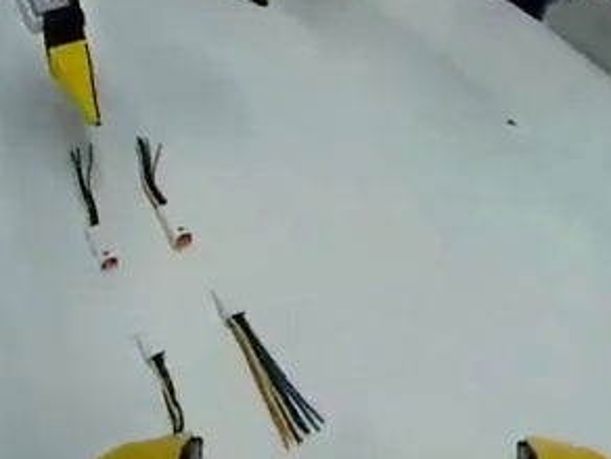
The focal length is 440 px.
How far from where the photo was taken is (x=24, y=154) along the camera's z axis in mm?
253

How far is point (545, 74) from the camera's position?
0.60m

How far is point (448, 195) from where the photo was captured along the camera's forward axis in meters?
0.32

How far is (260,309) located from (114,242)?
89 millimetres

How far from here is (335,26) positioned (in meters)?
0.49

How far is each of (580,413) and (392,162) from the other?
0.22 m

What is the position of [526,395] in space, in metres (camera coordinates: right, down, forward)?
(0.125, 0.095, 0.217)

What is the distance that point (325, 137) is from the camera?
0.33 meters

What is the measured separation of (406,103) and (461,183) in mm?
109

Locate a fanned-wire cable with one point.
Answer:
(268, 374)

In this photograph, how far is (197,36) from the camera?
0.40 meters

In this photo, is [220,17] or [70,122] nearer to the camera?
[70,122]

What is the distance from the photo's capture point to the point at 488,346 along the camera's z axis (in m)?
0.23

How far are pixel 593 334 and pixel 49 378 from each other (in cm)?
33.4

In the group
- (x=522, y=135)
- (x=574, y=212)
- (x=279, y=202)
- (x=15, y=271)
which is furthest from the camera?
(x=522, y=135)

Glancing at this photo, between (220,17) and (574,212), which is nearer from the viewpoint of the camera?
(574,212)

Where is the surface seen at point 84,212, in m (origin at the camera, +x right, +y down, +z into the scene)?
(-0.129, -0.011, 0.235)

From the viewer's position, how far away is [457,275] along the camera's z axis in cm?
26.6
